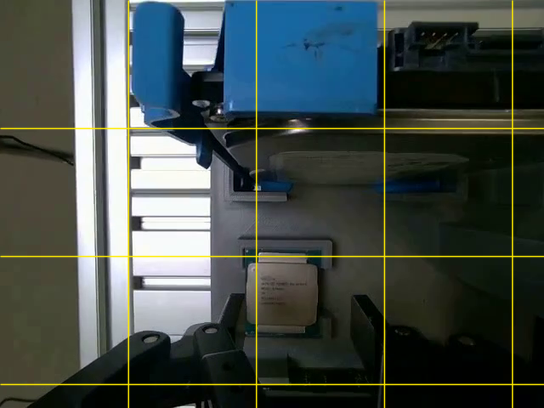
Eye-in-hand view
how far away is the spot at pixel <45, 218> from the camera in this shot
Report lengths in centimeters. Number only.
69.9

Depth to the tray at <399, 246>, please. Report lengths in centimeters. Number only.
20.5

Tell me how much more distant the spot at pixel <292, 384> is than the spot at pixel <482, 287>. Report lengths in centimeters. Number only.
3.3

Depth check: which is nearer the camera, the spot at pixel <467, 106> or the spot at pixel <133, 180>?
spot at pixel <467, 106>

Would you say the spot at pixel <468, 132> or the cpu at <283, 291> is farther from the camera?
cpu at <283, 291>

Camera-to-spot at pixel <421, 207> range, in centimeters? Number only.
20.4

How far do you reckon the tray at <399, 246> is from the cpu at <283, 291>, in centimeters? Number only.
7.7

